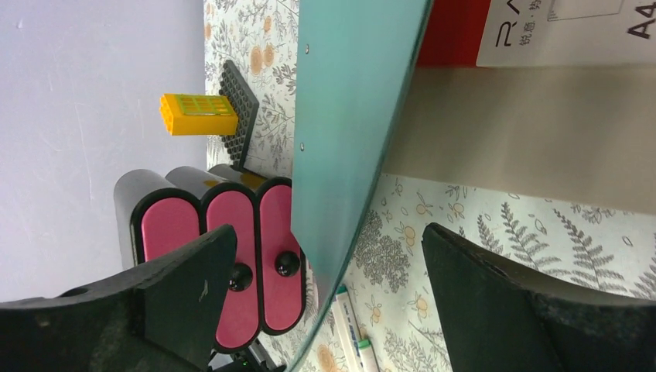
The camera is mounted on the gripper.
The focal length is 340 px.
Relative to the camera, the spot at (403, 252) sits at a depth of 287 millimeters.
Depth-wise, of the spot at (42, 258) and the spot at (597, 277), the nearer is the spot at (597, 277).
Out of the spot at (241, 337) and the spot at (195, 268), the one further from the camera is the spot at (241, 337).
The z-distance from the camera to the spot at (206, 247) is 112 millimeters.
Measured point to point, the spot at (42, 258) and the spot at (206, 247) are 742 millimeters apart.
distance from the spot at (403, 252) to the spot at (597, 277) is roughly 137 millimeters
